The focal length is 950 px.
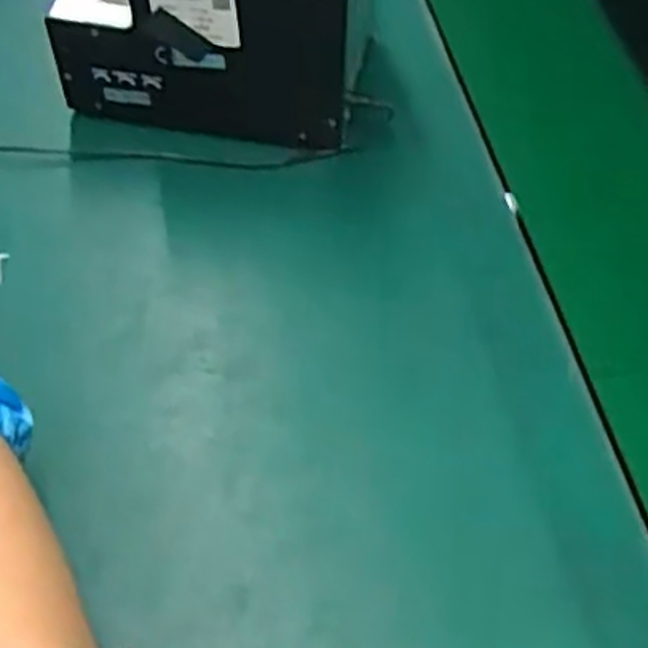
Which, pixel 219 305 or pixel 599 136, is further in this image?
pixel 599 136

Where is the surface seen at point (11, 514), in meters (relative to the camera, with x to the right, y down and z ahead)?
(-0.120, 0.073, 0.375)

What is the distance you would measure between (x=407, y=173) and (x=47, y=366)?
0.262 metres

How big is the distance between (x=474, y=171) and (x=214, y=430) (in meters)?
0.254

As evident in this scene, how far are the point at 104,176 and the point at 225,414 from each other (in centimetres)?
19.1

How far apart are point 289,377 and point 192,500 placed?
0.085 m

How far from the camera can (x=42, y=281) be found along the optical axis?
0.568 m

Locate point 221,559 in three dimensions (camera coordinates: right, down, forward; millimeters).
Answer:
(-50, 115, 476)

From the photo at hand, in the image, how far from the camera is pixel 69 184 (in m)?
0.603

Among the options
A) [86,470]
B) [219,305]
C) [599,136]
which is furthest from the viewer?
[599,136]

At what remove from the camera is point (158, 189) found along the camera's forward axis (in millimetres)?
603

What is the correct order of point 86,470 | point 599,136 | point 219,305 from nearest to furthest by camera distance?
point 86,470 → point 219,305 → point 599,136

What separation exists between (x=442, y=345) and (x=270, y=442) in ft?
0.390

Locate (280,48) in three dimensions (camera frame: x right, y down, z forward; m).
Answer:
(-0.026, -0.162, 0.549)

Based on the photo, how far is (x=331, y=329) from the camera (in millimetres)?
548

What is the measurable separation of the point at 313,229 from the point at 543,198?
568 mm

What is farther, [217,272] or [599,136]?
[599,136]

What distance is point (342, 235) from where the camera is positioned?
0.594 m

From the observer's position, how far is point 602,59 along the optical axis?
1052mm

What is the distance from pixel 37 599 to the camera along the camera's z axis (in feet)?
1.139

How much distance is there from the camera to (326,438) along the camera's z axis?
1.674 ft

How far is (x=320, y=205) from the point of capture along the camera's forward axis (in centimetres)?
60.7

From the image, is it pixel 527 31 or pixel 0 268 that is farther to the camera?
pixel 527 31
